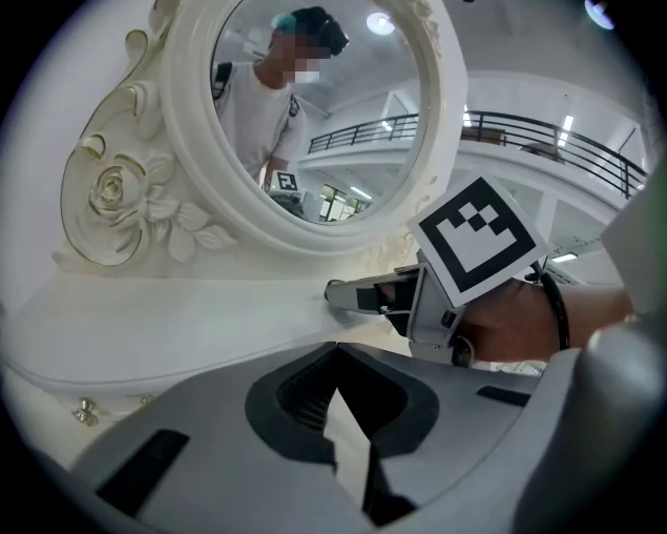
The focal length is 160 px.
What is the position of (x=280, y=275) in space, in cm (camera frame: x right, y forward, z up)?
(-8.0, 23.6, -1.4)

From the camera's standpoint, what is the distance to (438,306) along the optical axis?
87 millimetres

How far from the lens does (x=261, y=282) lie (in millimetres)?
216

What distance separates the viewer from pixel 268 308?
0.174 meters

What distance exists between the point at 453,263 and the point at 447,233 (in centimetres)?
1.8

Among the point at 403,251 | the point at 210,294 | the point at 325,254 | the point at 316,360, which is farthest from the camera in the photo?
the point at 403,251

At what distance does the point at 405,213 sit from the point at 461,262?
31.7 centimetres

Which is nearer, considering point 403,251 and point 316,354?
point 316,354

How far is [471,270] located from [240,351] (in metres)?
0.171

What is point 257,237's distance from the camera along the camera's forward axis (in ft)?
0.572

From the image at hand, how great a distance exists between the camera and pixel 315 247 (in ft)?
0.762

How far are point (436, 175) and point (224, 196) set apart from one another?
483mm

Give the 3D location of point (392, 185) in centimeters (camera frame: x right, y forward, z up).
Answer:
(14.1, 34.1, 19.5)

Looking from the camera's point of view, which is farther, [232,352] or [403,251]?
[403,251]

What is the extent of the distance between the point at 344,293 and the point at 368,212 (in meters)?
0.227

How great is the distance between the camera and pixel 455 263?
0.078 m

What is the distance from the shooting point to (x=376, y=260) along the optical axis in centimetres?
37.3

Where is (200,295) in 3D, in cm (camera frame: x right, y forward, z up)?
(-15.3, 15.0, -3.4)

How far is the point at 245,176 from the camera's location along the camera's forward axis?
0.137 meters

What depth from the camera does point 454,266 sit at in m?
0.079

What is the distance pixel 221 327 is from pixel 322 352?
4.02 inches

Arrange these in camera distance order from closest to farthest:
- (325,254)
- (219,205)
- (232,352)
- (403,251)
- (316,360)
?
(316,360) → (232,352) → (219,205) → (325,254) → (403,251)

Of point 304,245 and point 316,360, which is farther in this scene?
point 304,245
